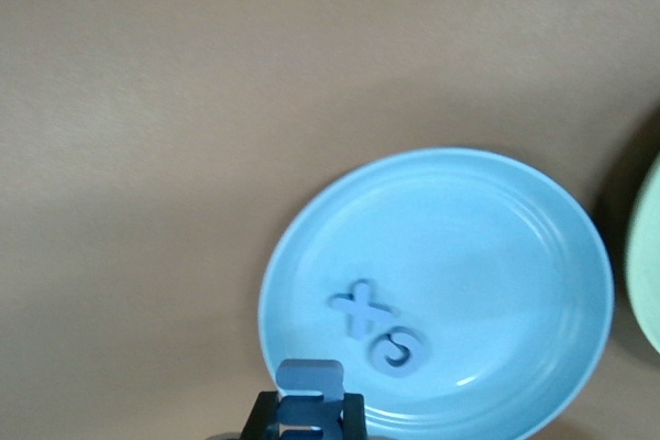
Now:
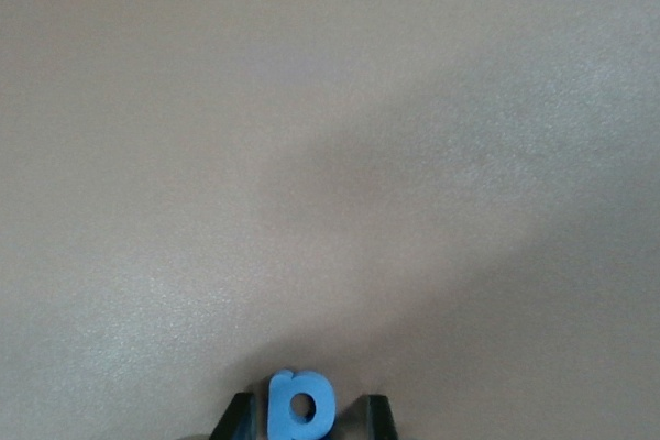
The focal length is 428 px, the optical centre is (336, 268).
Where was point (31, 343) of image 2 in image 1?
out of view
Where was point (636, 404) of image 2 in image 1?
[176, 33]
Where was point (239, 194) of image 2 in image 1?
out of view
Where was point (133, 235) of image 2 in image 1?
out of view
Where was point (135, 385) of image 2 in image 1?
out of view
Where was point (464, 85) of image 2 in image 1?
out of view
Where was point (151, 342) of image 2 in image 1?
out of view
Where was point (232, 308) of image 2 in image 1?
out of view
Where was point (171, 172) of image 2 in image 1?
out of view
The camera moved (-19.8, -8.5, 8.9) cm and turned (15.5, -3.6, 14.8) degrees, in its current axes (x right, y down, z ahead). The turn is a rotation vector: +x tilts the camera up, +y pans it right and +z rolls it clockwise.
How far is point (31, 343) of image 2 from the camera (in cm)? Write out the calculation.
Match in image 1: out of view, so can't triangulate
Depth ≈ 16.0 cm
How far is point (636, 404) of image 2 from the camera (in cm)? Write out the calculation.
Match in image 1: (176, 33)
Lens distortion: small
Corrected for the turn = (176, 33) rotated by (-15.5, 3.6, -14.8) degrees = (184, 208)
Parallax in x = 184 - 636 = -452 px
Pixels from centre = 184 - 336 = -152 px
Depth = (focal length · move right - pixels from centre · move ahead) / parallax = (428 · (-19.8) - (-152) · 8.9) / (-452) = (-8474.4 - (-1352.8)) / (-452) = -7121.6 / (-452) = 15.8 cm
